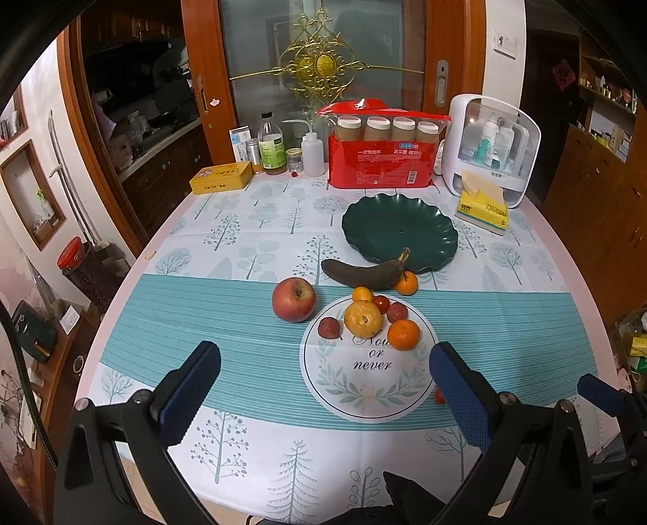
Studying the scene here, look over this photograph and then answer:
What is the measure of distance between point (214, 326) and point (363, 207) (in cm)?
40.1

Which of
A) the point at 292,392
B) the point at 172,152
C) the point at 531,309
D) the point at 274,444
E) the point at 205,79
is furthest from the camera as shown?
the point at 172,152

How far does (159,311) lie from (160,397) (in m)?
0.420

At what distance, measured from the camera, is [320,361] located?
1.098 ft

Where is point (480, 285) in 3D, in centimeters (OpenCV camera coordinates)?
(30.1, 2.2, 40.4)

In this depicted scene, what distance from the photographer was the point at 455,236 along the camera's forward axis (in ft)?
1.497

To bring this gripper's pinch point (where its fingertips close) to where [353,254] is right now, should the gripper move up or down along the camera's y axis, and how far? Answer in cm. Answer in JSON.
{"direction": "up", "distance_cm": 7.2}

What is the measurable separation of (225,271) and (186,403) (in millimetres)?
410

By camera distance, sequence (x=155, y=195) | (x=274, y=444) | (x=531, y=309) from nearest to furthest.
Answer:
1. (x=274, y=444)
2. (x=531, y=309)
3. (x=155, y=195)

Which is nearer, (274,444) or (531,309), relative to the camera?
(274,444)

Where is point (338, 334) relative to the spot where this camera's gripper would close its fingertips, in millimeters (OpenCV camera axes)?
(24, 52, 219)

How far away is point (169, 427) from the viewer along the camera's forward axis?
0.060 meters

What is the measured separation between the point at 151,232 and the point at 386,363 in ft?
5.219

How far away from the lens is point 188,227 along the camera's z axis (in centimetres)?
57.2

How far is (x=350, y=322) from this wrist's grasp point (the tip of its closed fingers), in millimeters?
206

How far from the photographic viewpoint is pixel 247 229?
1.781ft

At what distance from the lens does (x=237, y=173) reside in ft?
2.157

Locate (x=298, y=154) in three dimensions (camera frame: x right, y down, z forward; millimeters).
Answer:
(-70, -357, 681)

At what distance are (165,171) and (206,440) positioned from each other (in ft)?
5.651

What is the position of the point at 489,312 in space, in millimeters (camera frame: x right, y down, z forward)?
(296, 69, 363)

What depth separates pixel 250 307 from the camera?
40.1 centimetres

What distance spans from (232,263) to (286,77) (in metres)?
0.600

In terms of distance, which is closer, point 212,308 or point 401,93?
point 212,308

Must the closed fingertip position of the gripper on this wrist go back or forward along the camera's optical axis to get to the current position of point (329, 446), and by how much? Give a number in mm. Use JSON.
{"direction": "forward", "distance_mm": 123}

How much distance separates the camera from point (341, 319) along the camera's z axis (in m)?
0.379

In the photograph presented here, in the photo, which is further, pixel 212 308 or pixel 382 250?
pixel 382 250

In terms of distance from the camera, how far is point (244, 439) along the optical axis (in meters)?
0.258
